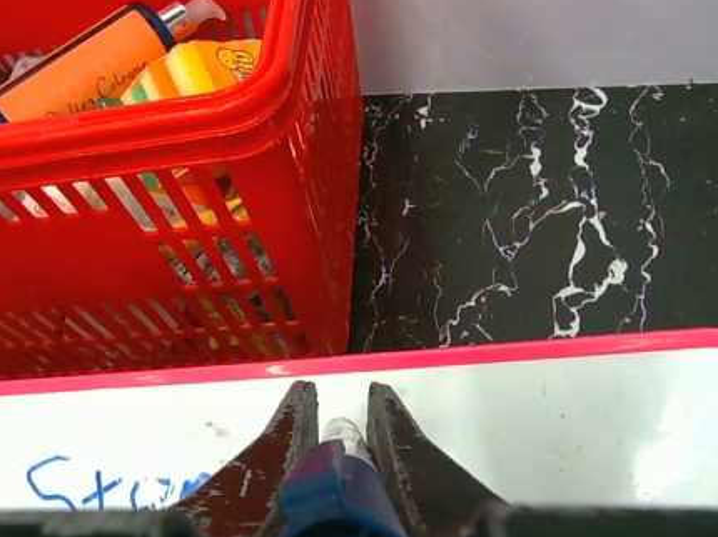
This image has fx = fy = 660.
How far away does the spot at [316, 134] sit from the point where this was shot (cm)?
about 34.1 centimeters

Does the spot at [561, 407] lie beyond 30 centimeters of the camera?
no

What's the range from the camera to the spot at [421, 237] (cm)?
about 48.8 centimeters

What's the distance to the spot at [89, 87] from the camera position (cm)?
about 44.6 centimeters

